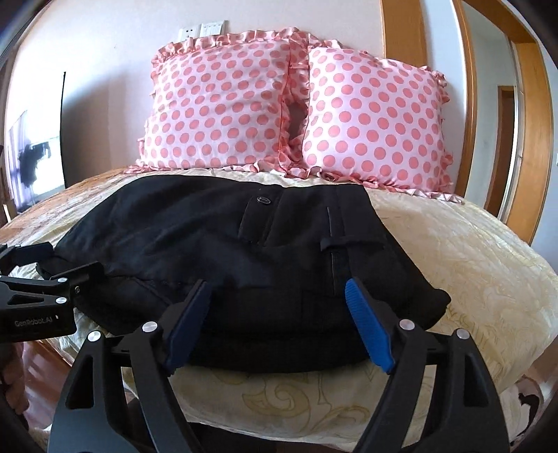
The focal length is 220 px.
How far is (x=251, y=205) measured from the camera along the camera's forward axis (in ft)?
0.64

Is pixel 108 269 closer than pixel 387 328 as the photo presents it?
No

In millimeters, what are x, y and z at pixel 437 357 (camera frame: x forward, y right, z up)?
(52, 58, -48)

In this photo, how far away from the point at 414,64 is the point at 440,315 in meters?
0.73

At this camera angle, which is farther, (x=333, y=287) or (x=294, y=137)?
(x=294, y=137)

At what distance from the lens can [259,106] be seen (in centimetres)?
46.1

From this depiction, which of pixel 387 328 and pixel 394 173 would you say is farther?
pixel 394 173

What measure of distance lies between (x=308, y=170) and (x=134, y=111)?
26.55 inches

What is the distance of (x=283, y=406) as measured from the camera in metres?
0.07

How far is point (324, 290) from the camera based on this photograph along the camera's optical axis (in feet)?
0.38

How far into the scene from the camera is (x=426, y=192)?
0.42 m

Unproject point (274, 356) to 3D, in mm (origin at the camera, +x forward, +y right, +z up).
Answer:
(92, -2, -63)

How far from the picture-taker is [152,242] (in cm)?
14.9

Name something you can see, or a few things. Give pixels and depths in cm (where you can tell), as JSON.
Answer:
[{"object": "bed", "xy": [470, 250]}, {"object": "pants", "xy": [250, 250], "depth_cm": 14.5}]

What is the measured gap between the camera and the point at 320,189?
245 millimetres

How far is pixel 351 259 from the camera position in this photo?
0.452ft

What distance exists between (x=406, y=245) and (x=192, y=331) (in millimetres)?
226

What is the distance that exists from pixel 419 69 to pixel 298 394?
68.1cm
